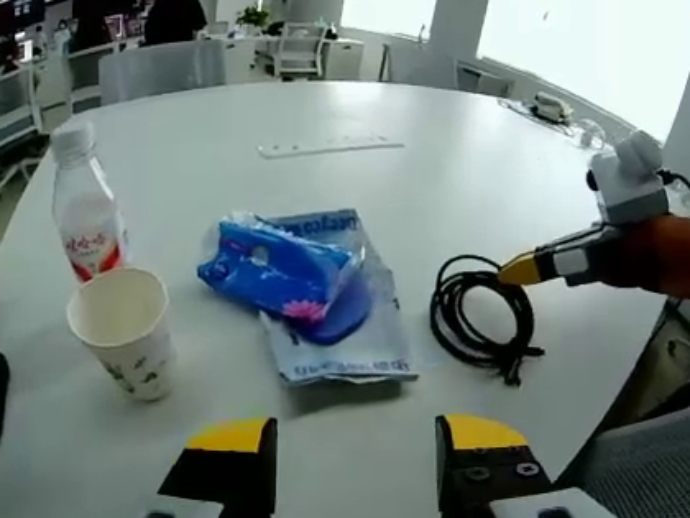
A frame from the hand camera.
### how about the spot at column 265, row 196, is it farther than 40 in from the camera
No

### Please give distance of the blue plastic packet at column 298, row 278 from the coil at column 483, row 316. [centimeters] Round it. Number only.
19

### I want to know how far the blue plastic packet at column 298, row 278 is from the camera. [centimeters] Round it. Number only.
30

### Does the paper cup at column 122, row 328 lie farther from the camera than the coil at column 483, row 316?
No

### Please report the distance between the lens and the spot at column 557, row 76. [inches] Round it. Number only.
78

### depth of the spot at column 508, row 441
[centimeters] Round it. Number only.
8

